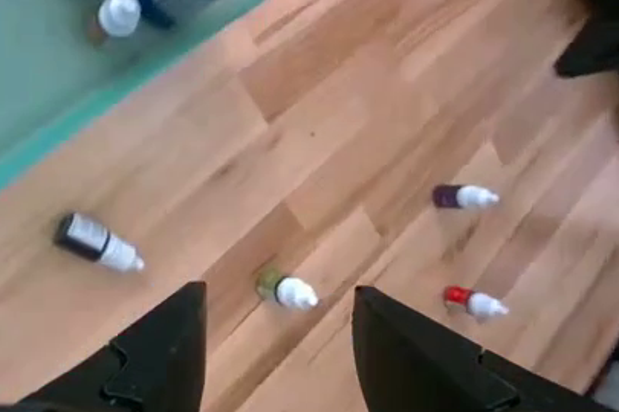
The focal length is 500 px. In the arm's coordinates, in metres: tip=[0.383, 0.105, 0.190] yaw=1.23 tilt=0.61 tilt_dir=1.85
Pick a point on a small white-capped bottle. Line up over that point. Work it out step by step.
Small white-capped bottle: at (281, 289)
Spot straight below the gripper: (104, 259)
Error right in the image ≈ 0.102 m
Error up in the image ≈ -0.021 m
Image right, in the arm's axes = (cos(yaw), sin(yaw)) = (cos(1.23), sin(1.23)) = (0.334, 0.942)
Image up, in the arm's axes = (-sin(yaw), cos(yaw)) = (-0.942, 0.334)
Move = error right * image right + error up * image up = 0.102 * (0.334, 0.942) + (-0.021) * (-0.942, 0.334) = (0.054, 0.089) m
New position = tip + move = (0.383, 0.105) + (0.054, 0.089) = (0.437, 0.194) m
Distance to move = sqrt(0.054^2 + 0.089^2) = 0.104 m
Lined up before the move (within 0.02 m)? 0.104 >= 0.02, so no
